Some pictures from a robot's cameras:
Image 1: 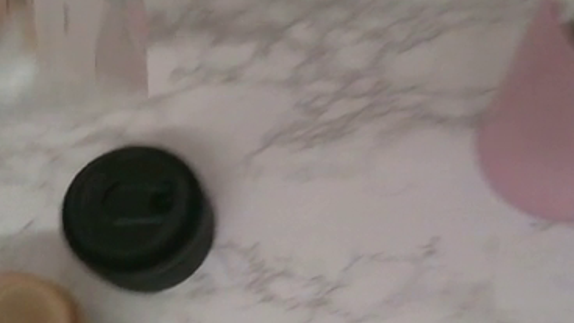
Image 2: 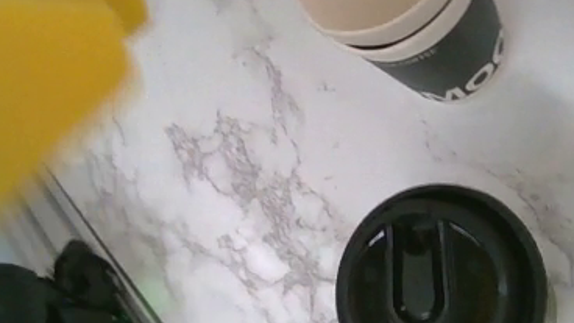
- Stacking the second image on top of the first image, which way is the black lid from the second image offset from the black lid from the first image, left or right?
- Right.
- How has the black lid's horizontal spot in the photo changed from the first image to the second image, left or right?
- Right.
